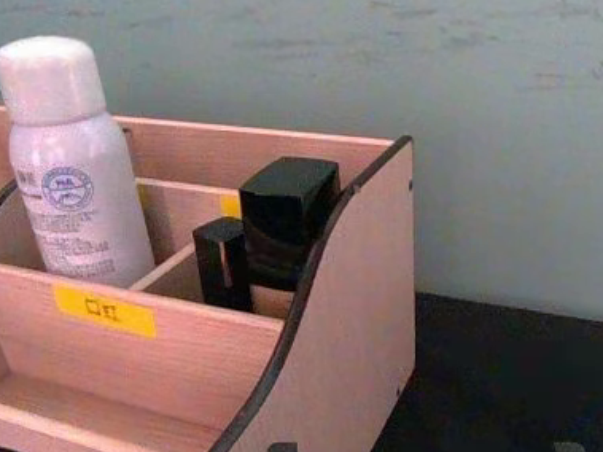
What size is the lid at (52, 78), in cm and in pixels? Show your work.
Physical size ≈ 3.5 cm
Endpoints: (2, 91), (96, 68)
Apparent size = sqrt((96 - 2)^2 + (91 - 68)^2) = 97 px
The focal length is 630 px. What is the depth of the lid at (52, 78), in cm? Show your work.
Depth = focal length * physical size / apparent size = 630 * 3.5 / 97 = 22.7 cm
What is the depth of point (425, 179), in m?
0.41
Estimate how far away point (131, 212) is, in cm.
26.8
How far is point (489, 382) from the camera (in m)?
0.35
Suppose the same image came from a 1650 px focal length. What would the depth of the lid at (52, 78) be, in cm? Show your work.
Depth = focal length * physical size / apparent size = 1650 * 3.5 / 97 = 59.5 cm
